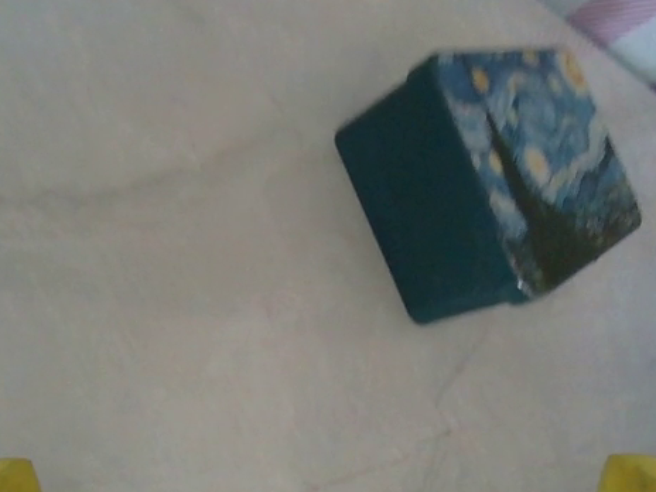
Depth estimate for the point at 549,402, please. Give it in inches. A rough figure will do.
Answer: 15 in from the camera.
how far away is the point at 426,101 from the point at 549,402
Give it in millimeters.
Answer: About 228 mm, straight-line.
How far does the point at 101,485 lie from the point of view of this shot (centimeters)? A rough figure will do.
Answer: The depth is 19 cm.
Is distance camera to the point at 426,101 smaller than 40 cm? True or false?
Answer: true
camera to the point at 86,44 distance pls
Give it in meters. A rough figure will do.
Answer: The camera is 0.24 m from the point at 86,44.
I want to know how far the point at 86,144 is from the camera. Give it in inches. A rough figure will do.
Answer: It's 9 in away.
